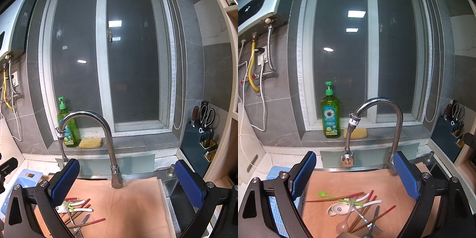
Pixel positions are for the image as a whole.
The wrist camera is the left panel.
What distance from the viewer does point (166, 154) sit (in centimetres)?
55.7

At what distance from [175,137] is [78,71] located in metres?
0.654

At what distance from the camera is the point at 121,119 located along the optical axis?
0.650m

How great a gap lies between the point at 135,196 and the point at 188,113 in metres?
0.451

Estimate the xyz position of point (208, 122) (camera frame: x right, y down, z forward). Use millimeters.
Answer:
(384, 6, 372)

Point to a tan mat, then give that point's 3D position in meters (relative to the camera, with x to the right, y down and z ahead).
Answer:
[135,201], at (0.054, 0.288, 0.316)

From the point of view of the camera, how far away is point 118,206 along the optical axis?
303mm

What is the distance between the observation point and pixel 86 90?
0.581 meters

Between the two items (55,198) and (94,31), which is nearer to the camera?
(55,198)

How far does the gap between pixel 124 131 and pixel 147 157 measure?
245 millimetres

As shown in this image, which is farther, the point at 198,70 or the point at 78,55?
the point at 78,55

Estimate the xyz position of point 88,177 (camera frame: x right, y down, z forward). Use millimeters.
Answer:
(-154, 278, 481)

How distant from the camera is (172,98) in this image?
1.856 feet

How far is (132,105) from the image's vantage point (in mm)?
626

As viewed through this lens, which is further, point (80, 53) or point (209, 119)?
point (80, 53)

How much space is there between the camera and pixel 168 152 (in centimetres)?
55.4

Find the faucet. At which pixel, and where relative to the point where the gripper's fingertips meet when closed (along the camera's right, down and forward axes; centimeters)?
[107, 139], offset (-4.5, 2.0, 23.1)

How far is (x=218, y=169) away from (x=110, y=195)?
1.407 ft

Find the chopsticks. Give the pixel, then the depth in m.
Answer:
[78,213], 0.269 m

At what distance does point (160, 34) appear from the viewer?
1.578 feet
